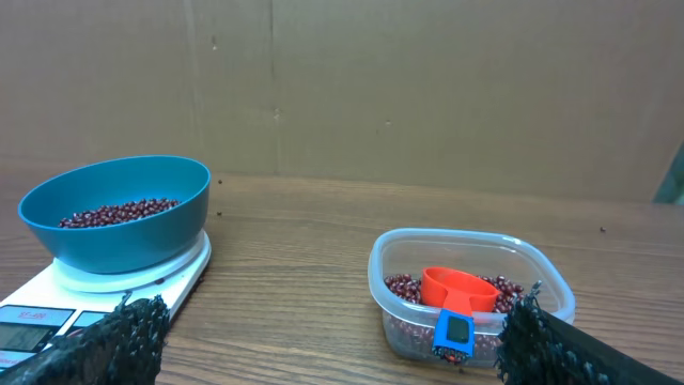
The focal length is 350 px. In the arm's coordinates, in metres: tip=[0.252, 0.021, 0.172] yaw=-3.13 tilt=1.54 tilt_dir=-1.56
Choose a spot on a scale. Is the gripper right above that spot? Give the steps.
Scale: pixel (65, 299)
Spot straight below the gripper: below the picture
Error right in the picture ≈ -0.245 m
Error up in the picture ≈ 0.164 m
Picture right, in the arm's axes = (cos(yaw), sin(yaw)) = (cos(-3.13), sin(-3.13)) = (-1.000, -0.012)
Picture up, in the arm's axes = (-sin(yaw), cos(yaw)) = (0.012, -1.000)
Move = error right × picture right + error up × picture up = -0.245 × (-1.000, -0.012) + 0.164 × (0.012, -1.000) = (0.247, -0.161) m
New position = tip + move = (0.252, 0.021) + (0.247, -0.161) = (0.499, -0.140) m
Distance to move = √(0.247² + (-0.161)²) = 0.295 m
Lined up (within 0.02 m)? 0.295 ≥ 0.02, so no
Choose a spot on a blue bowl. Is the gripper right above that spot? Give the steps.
Blue bowl: pixel (120, 247)
Spot straight below the gripper: below the picture
Error right in the picture ≈ -0.186 m
Error up in the picture ≈ 0.172 m
Picture right, in the arm's axes = (cos(yaw), sin(yaw)) = (cos(-3.13), sin(-3.13)) = (-1.000, -0.012)
Picture up, in the arm's axes = (-sin(yaw), cos(yaw)) = (0.012, -1.000)
Move = error right × picture right + error up × picture up = -0.186 × (-1.000, -0.012) + 0.172 × (0.012, -1.000) = (0.188, -0.170) m
New position = tip + move = (0.252, 0.021) + (0.188, -0.170) = (0.440, -0.149) m
Distance to move = √(0.188² + (-0.170)²) = 0.253 m
Lined up (within 0.02 m)? 0.253 ≥ 0.02, so no
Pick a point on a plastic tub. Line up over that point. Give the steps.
Plastic tub: pixel (490, 255)
Spot straight below the gripper: below the picture
Error right in the picture ≈ 0.150 m
Error up in the picture ≈ 0.209 m
Picture right, in the arm's axes = (cos(yaw), sin(yaw)) = (cos(-3.13), sin(-3.13)) = (-1.000, -0.012)
Picture up, in the arm's axes = (-sin(yaw), cos(yaw)) = (0.012, -1.000)
Move = error right × picture right + error up × picture up = 0.150 × (-1.000, -0.012) + 0.209 × (0.012, -1.000) = (-0.147, -0.211) m
New position = tip + move = (0.252, 0.021) + (-0.147, -0.211) = (0.105, -0.190) m
Distance to move = √((-0.147)² + (-0.211)²) = 0.257 m
Already lined up (within 0.02 m)? 0.257 ≥ 0.02, so no
